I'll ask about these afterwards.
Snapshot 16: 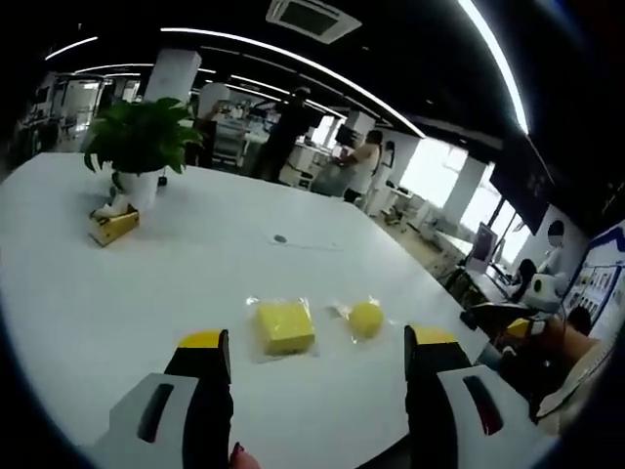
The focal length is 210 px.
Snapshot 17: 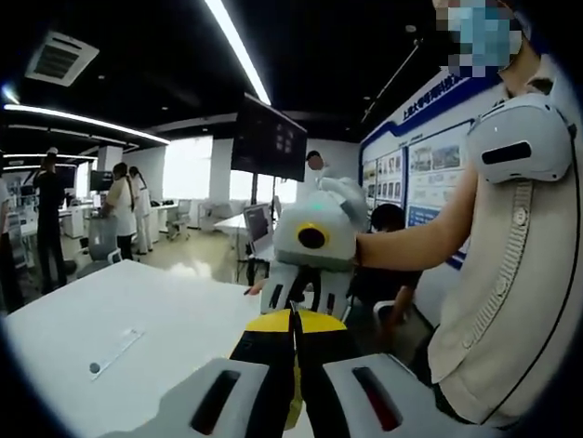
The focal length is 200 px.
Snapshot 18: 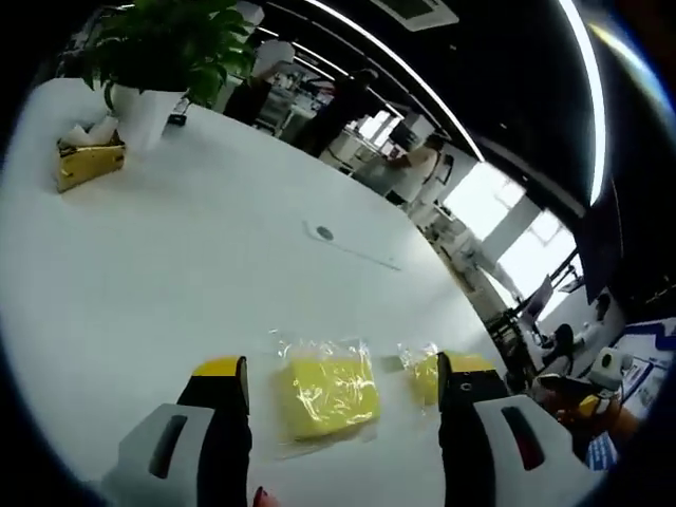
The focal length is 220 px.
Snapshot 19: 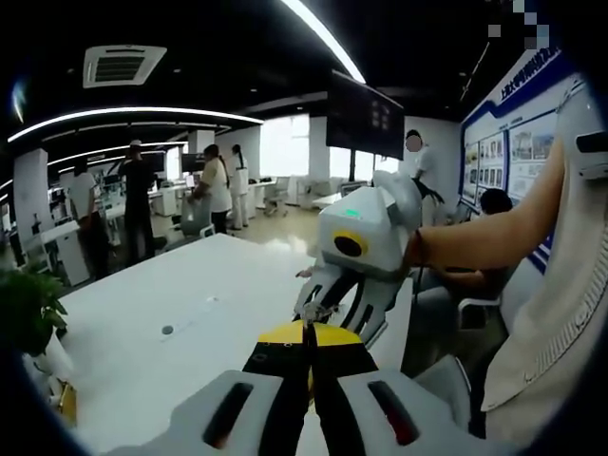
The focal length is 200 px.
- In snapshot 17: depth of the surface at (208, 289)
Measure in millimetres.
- roughly 773 mm
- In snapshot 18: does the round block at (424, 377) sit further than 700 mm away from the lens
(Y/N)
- N
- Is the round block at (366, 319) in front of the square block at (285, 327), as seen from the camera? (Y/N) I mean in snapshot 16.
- N
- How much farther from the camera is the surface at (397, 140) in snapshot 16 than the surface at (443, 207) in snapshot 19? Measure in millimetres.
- 4203 mm
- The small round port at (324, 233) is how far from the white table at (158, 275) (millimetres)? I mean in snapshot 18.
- roughly 337 mm
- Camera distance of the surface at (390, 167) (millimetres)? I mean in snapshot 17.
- roughly 2702 mm
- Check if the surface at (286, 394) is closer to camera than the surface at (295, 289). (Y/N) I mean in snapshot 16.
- Y
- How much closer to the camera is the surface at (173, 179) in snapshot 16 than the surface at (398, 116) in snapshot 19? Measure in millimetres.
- 262 mm
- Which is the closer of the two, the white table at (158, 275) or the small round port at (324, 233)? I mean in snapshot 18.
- the white table
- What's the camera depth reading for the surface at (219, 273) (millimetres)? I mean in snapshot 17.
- roughly 2635 mm
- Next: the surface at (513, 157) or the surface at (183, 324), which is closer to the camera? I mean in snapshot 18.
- the surface at (183, 324)
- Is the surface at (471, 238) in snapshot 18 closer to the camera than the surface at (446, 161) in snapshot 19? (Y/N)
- N
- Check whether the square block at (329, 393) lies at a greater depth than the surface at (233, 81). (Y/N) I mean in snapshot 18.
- N
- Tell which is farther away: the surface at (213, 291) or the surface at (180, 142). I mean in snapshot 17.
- the surface at (180, 142)
